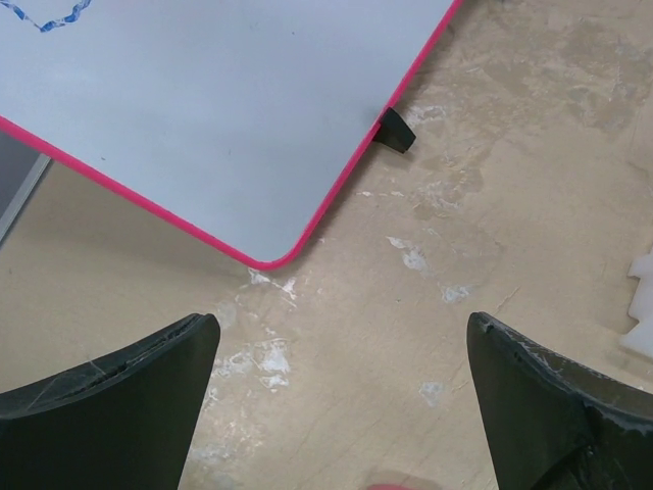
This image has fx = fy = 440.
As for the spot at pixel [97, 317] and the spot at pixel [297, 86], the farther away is the spot at pixel [97, 317].
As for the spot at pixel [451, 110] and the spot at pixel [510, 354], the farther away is the spot at pixel [451, 110].
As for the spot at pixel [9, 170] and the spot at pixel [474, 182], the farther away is the spot at pixel [9, 170].
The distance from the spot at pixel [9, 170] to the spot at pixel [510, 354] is 16.7in.
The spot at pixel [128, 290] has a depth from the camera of 13.2in.
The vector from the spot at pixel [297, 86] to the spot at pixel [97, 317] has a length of 8.8in.
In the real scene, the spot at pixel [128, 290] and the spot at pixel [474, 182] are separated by 10.6in, point to point.
